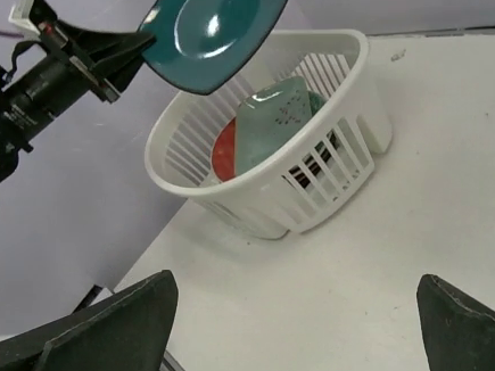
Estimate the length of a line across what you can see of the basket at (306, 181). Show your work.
Actual size ≈ 28.5 cm
Edges: (188, 197), (371, 79)
Size in the image = √((371 − 188)² + (197 − 79)²) = 218 px
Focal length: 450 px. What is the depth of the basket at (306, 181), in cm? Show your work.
Depth = focal length × actual size / size in the image = 450 × 28.5 / 218 = 58.8 cm
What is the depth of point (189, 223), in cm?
85.8
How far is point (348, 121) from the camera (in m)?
0.577
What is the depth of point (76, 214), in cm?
82.2
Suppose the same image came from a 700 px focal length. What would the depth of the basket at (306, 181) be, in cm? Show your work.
Depth = focal length × actual size / size in the image = 700 × 28.5 / 218 = 91.5 cm
